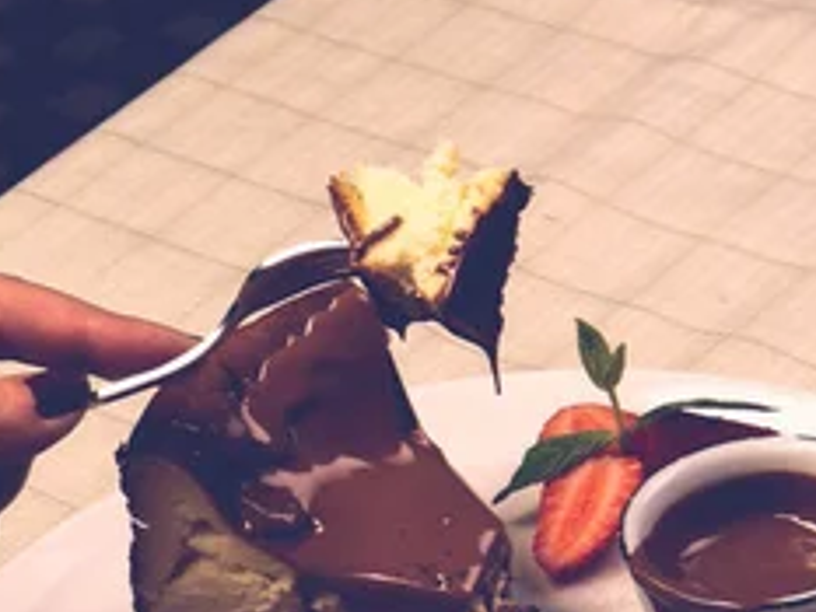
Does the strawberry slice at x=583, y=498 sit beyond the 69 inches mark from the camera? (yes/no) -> No.
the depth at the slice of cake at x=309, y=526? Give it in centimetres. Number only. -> 85.4
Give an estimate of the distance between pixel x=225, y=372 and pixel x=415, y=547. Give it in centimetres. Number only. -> 5.6
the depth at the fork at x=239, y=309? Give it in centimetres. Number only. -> 85.6
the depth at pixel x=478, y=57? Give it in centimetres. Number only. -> 107.4
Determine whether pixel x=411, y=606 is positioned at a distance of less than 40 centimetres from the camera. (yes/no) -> No.
